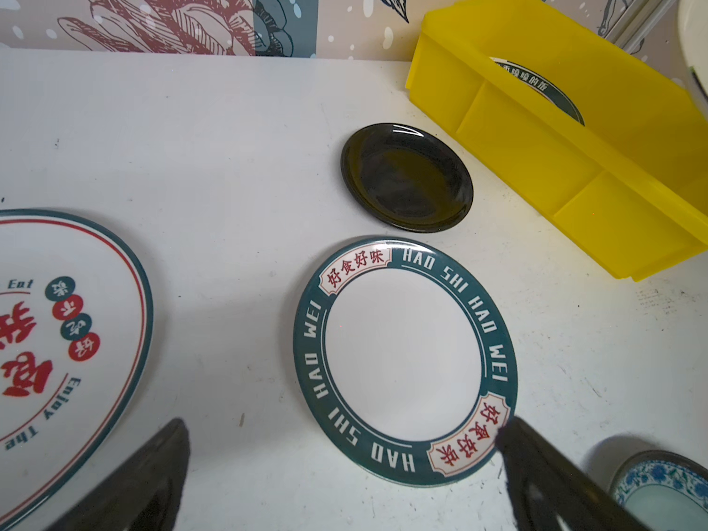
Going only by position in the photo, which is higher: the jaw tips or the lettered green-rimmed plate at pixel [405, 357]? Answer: the lettered green-rimmed plate at pixel [405, 357]
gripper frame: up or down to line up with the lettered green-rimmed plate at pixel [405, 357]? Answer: down
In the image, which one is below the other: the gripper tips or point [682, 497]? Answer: point [682, 497]
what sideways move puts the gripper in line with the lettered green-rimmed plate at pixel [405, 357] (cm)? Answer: right 5.3 centimeters
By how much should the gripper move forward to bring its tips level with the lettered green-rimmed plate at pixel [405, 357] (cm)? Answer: 13.5 centimeters
